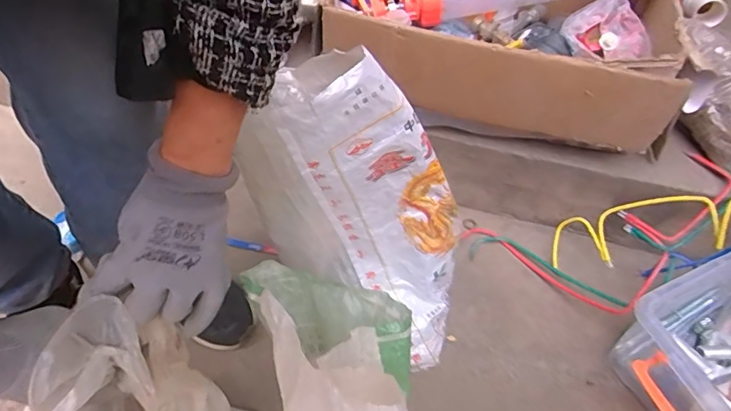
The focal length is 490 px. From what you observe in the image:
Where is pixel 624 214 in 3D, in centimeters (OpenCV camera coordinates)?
(37.7, 1.4, 72.1)

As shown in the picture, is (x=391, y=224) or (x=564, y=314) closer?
(x=391, y=224)

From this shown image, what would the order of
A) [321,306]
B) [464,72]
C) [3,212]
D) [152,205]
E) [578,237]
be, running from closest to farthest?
[152,205] < [321,306] < [3,212] < [464,72] < [578,237]

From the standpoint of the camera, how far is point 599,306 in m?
0.724

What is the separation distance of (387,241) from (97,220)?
12.97 inches

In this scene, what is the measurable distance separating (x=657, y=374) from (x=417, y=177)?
0.367 m

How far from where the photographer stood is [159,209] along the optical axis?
370 millimetres

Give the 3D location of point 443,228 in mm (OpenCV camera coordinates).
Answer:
(99, 30, 629)

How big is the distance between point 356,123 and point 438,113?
255 millimetres

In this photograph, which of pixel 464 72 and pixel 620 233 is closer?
pixel 464 72

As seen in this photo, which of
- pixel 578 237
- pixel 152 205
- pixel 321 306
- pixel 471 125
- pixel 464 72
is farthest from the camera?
pixel 578 237

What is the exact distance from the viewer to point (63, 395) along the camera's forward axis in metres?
0.312

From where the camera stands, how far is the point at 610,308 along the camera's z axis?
2.349 ft

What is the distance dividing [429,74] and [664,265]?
16.56 inches

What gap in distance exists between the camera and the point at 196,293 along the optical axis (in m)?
0.393

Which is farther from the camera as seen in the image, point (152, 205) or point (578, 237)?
point (578, 237)

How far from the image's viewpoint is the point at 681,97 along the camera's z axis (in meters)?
0.632

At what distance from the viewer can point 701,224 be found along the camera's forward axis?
2.100 feet

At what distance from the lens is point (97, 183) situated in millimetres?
451

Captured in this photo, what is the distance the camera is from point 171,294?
38.6 centimetres

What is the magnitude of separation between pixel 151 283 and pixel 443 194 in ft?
1.148

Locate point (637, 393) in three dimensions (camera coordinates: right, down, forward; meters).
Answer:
(0.354, 0.246, 0.644)

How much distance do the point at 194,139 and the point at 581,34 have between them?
0.543 meters
